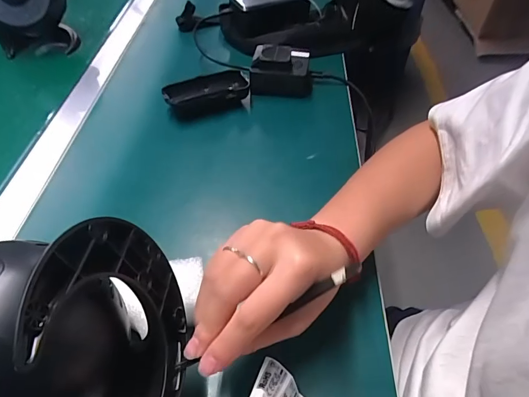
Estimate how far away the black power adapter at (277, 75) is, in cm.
50.2
